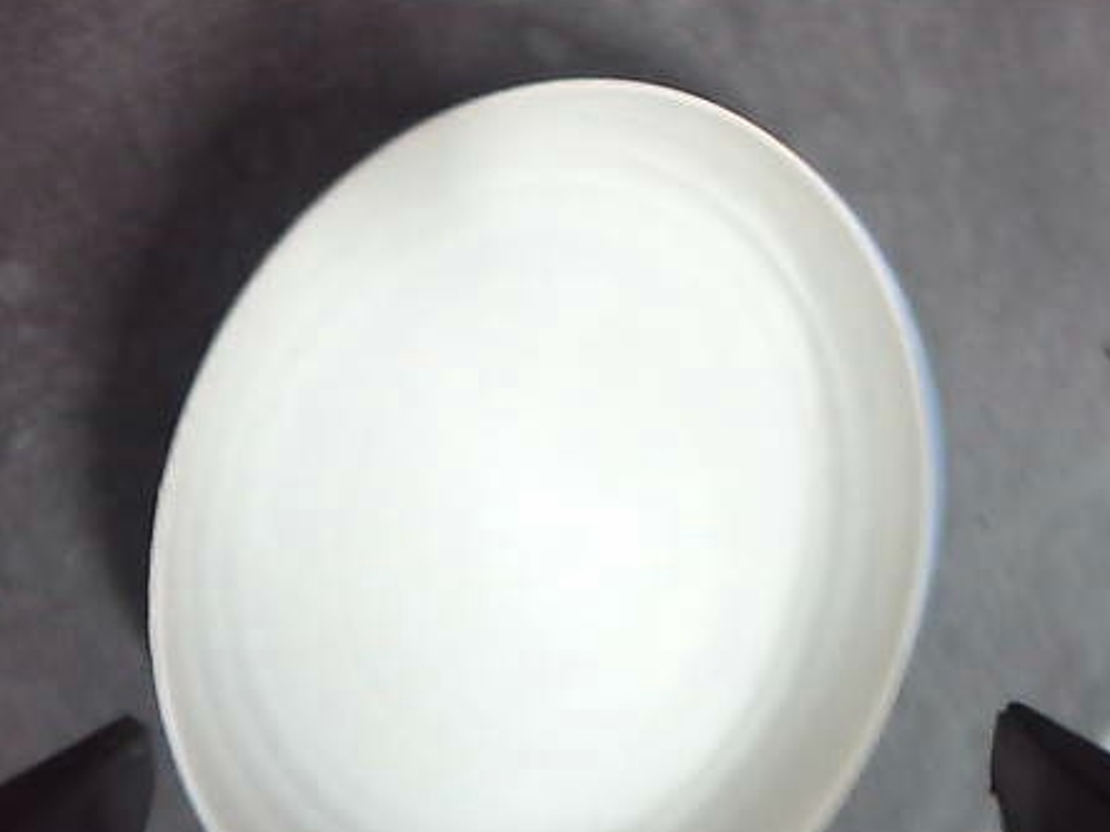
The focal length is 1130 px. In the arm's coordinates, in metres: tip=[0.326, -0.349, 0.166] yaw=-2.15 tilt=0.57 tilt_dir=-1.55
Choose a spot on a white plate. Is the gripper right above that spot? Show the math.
White plate: at (549, 494)
Spot straight below the gripper: (287, 581)
Error right in the image ≈ 0.063 m
Error up in the image ≈ 0.016 m
Image right, in the arm's axes = (cos(yaw), sin(yaw)) = (cos(-2.15), sin(-2.15)) = (-0.547, -0.837)
Image up, in the arm's axes = (-sin(yaw), cos(yaw)) = (0.837, -0.547)
Move = error right · image right + error up · image up = 0.063 · (-0.547, -0.837) + 0.016 · (0.837, -0.547) = (-0.021, -0.061) m
New position = tip + move = (0.326, -0.349) + (-0.021, -0.061) = (0.305, -0.410) m
Length of the move = √((-0.021)² + (-0.061)²) = 0.065 m
Lined up (within 0.02 m)? 0.065 ≥ 0.02, so no
